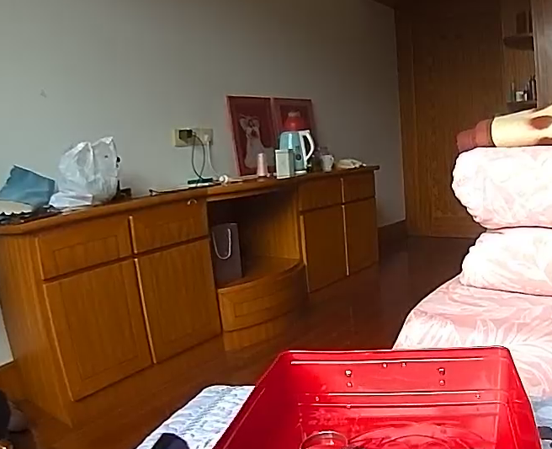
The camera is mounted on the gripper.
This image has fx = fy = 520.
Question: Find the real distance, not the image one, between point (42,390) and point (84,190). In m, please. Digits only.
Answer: 0.74

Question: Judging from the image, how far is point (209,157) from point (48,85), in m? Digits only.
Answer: 1.00

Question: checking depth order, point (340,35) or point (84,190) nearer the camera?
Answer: point (84,190)

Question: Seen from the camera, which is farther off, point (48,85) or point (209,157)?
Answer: point (209,157)

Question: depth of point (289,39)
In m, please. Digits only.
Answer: 3.27

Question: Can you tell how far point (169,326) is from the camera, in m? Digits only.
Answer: 1.96

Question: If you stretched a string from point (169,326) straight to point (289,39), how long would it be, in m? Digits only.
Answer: 2.11

